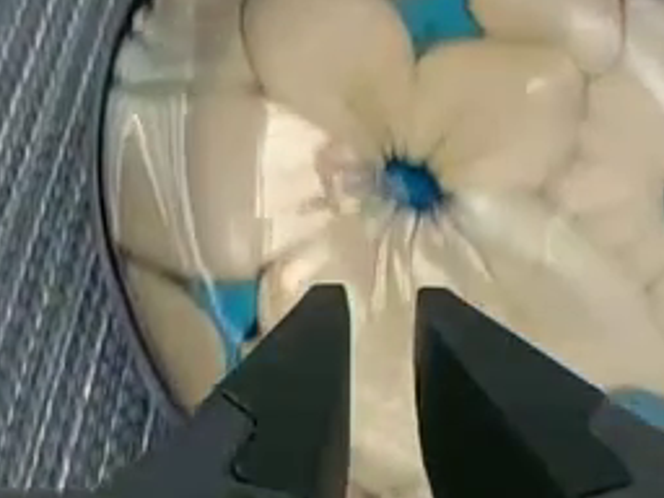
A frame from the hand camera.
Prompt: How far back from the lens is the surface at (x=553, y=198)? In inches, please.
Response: About 8.8 in

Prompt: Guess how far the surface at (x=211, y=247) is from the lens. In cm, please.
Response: About 19.0 cm

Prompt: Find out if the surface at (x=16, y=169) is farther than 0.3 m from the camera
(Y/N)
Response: N

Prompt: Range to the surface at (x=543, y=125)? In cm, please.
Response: About 23.1 cm

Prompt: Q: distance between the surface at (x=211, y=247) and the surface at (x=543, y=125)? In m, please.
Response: About 0.101 m

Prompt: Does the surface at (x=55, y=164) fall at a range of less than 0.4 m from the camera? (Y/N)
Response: Y

